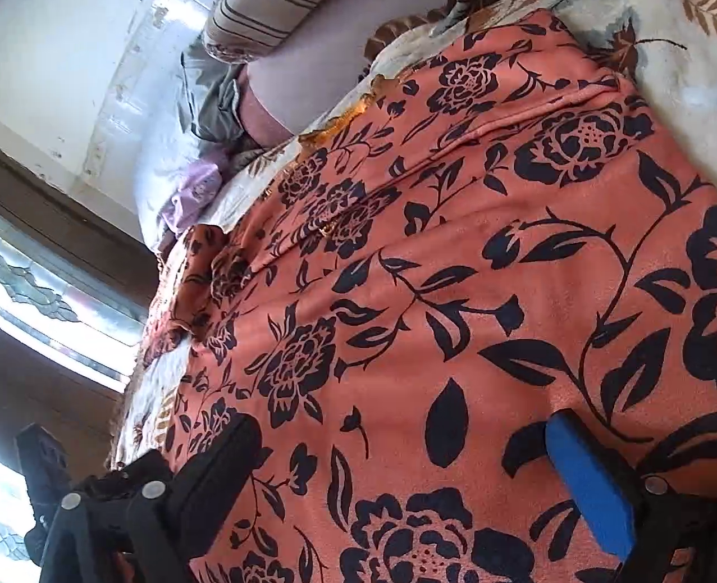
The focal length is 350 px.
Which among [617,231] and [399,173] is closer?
[617,231]

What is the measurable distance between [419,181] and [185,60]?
0.864 m

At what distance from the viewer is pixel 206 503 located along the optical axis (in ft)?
0.228

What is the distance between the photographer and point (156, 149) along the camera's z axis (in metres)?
0.809

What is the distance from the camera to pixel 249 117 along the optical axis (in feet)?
2.074

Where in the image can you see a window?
[1,283]

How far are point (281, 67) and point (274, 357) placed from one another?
56.6 centimetres

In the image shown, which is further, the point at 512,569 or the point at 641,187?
the point at 641,187

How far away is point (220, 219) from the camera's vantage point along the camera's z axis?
0.661 m

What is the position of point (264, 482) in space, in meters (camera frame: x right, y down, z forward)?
(-0.057, 0.107, 0.171)

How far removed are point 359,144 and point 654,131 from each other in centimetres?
26.0

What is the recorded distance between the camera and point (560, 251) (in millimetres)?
114

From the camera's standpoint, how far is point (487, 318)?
127 millimetres

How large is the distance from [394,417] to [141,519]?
0.342 feet

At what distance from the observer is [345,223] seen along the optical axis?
0.883 feet

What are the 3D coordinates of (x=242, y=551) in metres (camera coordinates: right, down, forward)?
(-0.077, 0.154, 0.157)

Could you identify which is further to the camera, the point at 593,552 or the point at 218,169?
the point at 218,169

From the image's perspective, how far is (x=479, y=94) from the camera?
221mm
